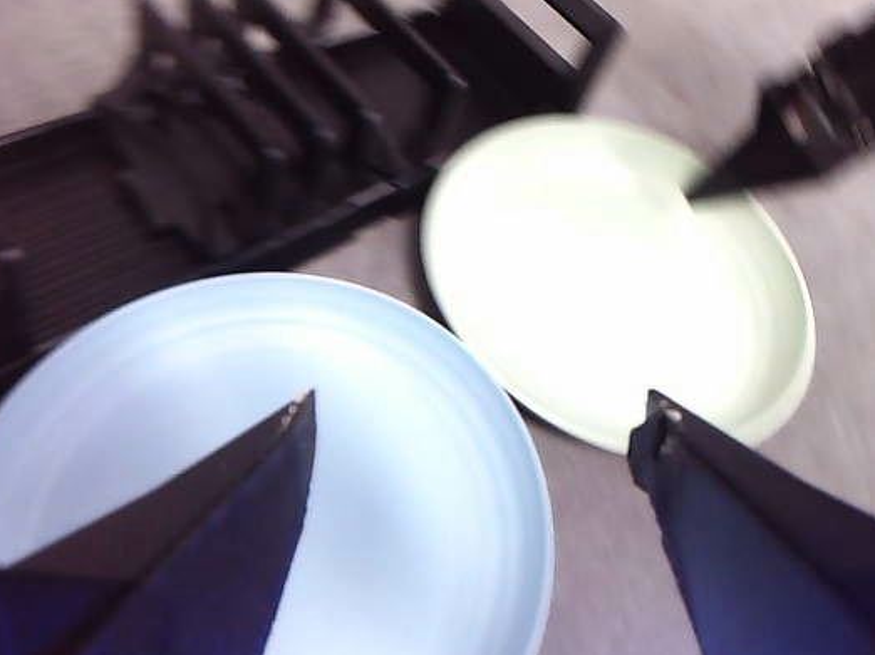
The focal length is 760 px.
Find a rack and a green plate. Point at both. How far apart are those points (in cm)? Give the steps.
Rack: at (269, 113), depth: about 31.5 cm
Green plate: at (602, 282), depth: about 39.7 cm
Gap in the image plane: about 16.7 cm
Depth gap = 39.7 - 31.5 = 8.2 cm
Total distance = sqrt(gap in the image plane^2 + depth gap^2) = sqrt(16.7^2 + 8.2^2) = 18.6 cm
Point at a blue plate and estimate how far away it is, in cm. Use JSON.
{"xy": [185, 397], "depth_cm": 30.6}
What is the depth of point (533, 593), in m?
0.285
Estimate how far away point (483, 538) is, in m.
0.300
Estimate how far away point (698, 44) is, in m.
0.555
